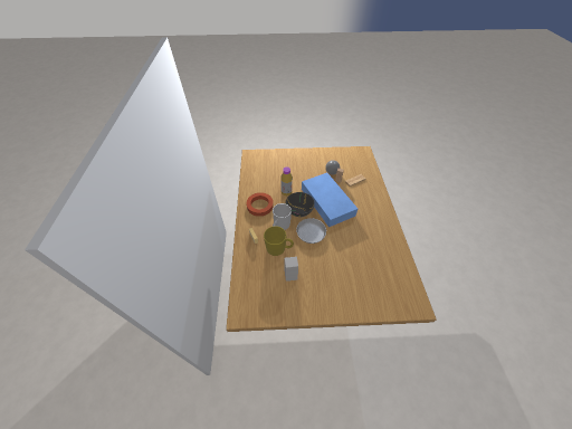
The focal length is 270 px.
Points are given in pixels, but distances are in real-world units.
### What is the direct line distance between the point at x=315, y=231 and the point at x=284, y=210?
5.9 inches

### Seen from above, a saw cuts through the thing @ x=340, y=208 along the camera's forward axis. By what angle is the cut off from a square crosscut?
64 deg

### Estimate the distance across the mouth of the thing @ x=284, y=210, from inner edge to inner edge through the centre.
2.7 inches

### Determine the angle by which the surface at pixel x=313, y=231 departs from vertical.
90 deg

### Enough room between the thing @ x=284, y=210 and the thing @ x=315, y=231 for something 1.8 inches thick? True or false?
false

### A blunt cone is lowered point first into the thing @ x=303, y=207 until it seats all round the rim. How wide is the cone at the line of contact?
4.5 inches

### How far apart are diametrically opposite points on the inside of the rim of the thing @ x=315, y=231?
4.5 inches

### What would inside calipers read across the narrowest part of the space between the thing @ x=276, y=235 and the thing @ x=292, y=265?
2.6 inches

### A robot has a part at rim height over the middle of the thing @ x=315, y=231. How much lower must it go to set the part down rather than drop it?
0.6 inches

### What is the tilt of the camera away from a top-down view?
39 deg

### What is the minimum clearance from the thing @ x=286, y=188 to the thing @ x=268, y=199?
2.4 inches

